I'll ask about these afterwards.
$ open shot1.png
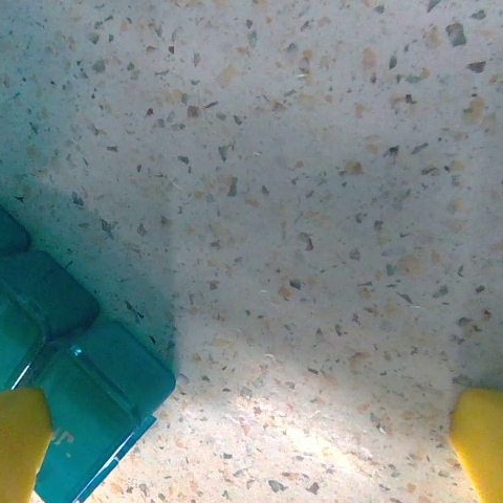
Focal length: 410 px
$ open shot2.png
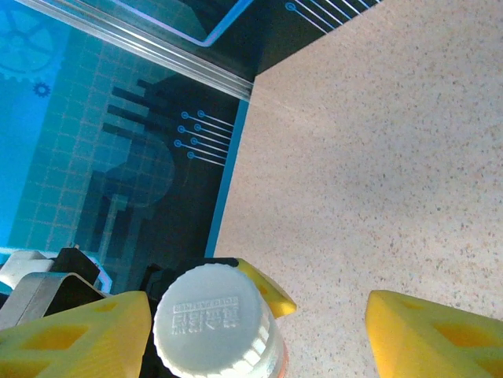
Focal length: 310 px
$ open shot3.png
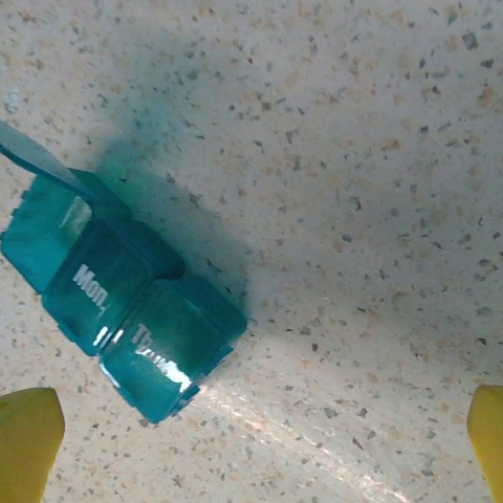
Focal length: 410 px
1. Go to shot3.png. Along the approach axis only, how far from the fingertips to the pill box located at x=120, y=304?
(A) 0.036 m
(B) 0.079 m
A
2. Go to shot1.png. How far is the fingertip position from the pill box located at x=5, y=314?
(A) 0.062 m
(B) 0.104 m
A
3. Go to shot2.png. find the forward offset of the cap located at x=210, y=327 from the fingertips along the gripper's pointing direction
0.007 m.
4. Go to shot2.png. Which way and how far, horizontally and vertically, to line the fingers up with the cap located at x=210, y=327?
Left 0.016 m, down 0.018 m.
